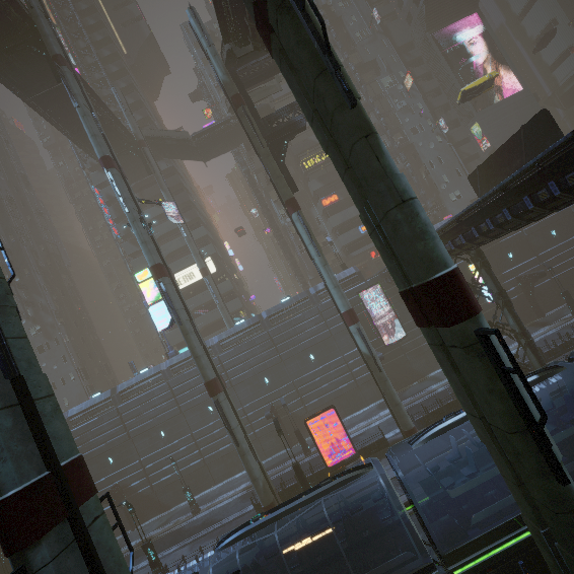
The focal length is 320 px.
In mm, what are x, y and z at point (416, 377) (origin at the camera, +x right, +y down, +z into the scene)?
(13877, 9729, 33935)

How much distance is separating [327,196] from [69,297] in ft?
155

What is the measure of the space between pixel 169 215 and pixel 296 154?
21.3m

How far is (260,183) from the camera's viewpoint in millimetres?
50354

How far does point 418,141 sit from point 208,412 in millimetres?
48565

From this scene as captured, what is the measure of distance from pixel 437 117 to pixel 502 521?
57.5m

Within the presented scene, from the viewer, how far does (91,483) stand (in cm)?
857

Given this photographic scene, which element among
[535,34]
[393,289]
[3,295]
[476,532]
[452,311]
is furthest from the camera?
[535,34]

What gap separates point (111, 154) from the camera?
25.4 meters

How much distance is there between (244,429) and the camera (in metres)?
22.6

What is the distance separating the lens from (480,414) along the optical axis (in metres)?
7.74

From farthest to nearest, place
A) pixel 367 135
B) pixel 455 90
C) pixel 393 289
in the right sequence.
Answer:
pixel 455 90, pixel 393 289, pixel 367 135

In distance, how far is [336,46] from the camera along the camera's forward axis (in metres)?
51.4

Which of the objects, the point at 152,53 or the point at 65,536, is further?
the point at 152,53

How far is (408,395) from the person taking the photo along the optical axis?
102 ft

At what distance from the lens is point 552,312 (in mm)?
33401

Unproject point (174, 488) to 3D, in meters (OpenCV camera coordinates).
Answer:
(-11.67, 21.10, 33.54)

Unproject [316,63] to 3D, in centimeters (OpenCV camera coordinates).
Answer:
(71, -517, 771)

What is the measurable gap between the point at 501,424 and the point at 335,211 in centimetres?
4237

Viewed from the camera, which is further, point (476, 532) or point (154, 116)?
point (154, 116)

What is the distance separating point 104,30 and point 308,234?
56565 mm

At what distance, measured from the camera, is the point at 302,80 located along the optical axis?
8570 mm

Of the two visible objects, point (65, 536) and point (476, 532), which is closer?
point (65, 536)
